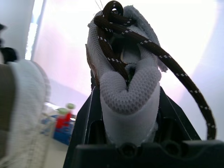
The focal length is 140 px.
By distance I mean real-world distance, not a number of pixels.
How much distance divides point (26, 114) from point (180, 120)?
0.715 ft

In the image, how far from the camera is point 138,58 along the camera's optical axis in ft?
0.24

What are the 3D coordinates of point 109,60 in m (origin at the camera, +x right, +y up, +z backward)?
(-0.001, 0.012, -0.069)

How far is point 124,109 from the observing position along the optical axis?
56 millimetres

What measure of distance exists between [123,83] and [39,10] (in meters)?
1.20

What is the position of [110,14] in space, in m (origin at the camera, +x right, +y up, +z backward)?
(-0.001, 0.039, -0.076)

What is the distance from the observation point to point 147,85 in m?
0.06

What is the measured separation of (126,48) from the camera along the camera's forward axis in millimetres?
77

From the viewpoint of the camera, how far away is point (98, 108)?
0.232 ft

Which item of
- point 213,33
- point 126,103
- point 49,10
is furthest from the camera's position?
point 49,10

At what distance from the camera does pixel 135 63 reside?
0.227ft

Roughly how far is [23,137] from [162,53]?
0.24m

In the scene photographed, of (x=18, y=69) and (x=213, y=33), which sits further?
(x=213, y=33)

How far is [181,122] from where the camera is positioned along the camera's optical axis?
0.06 metres

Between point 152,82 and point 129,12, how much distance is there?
0.155 feet

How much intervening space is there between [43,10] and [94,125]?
117.1 centimetres

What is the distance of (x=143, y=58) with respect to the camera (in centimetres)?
6.8

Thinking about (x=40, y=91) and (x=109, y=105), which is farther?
(x=40, y=91)

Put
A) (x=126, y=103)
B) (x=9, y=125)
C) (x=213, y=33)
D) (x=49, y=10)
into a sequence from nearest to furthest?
(x=126, y=103) < (x=9, y=125) < (x=213, y=33) < (x=49, y=10)

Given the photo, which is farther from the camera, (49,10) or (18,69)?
(49,10)

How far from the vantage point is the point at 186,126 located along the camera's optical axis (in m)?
0.06

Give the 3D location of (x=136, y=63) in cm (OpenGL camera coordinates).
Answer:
(1.2, 1.1, -6.9)
